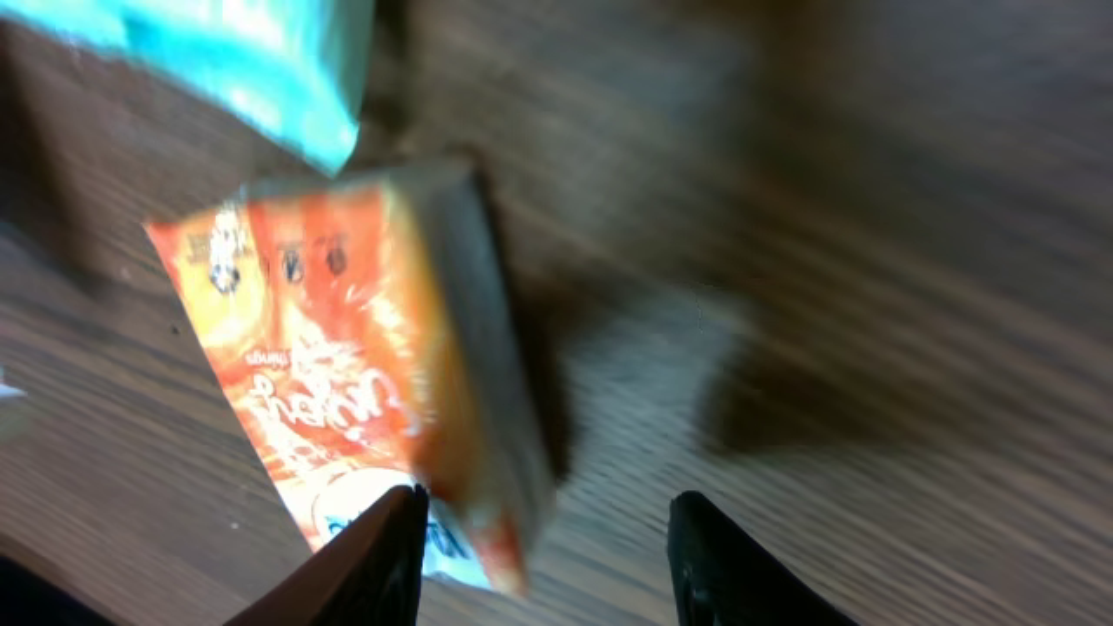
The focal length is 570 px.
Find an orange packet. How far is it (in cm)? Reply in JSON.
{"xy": [331, 348], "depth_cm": 8.6}
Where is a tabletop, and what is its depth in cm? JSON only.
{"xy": [835, 207], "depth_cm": 7.9}
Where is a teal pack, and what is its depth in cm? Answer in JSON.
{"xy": [244, 51], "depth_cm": 7.3}
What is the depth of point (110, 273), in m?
0.136
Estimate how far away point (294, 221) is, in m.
0.078
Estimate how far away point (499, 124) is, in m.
0.089
